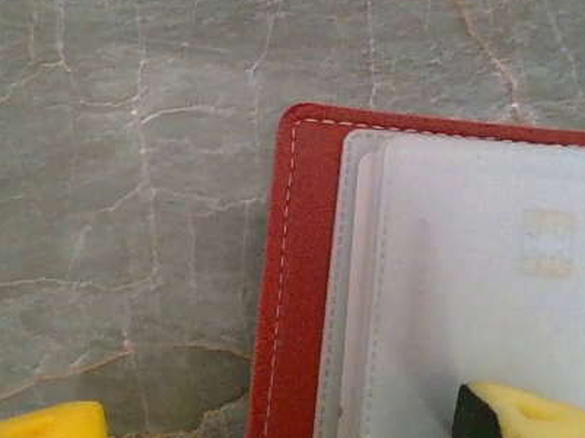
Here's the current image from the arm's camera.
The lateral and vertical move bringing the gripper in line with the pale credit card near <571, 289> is 5 centimeters right and 2 centimeters up.
